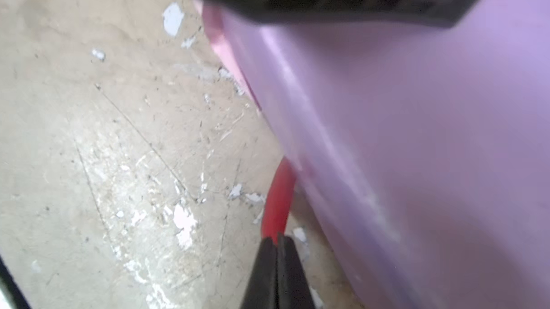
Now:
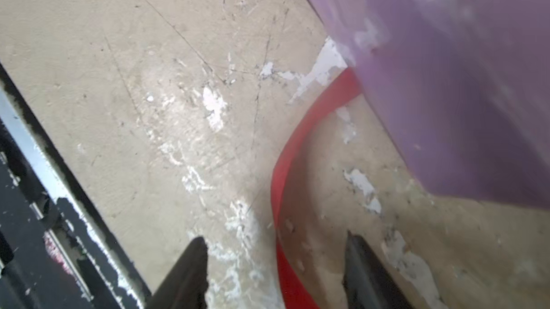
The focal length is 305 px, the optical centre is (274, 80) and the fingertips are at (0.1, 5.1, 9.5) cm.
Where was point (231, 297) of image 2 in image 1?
out of view
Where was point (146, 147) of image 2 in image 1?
[111, 264]
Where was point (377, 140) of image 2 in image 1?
[326, 259]
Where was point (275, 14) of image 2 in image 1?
[246, 141]
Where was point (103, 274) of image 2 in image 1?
out of view
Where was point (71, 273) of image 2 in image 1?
out of view
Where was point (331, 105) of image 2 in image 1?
[291, 226]
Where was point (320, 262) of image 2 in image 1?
out of view
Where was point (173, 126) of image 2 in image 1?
[142, 243]
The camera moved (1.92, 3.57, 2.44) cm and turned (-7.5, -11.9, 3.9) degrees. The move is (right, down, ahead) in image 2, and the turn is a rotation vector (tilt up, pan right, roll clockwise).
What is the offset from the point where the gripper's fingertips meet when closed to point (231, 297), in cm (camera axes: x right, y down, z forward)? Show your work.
Same point in image 1: out of view, so can't triangulate
Depth ≈ 12.7 cm
Right of the camera ≈ -1.8 cm
Down from the camera ≈ 8.4 cm
From the fingertips = (right, down, depth) − fingertips = (-1.8, 8.4, 12.7) − (0.1, 5.1, 9.5) = (-1.9, 3.3, 3.2) cm
Would the fingertips close on that exact spot? no
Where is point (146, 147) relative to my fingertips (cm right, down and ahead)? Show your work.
Same point in image 1: (111, 264)
Lens distortion: small, but non-square pixels can throw off triangulation
Depth ≈ 13.9 cm
Right of the camera ≈ -5.8 cm
Down from the camera ≈ 2.8 cm
From the fingertips = (right, down, depth) − fingertips = (-5.8, 2.8, 13.9) − (0.1, 5.1, 9.5) = (-5.9, -2.3, 4.4) cm
Would the fingertips close on that exact spot? no
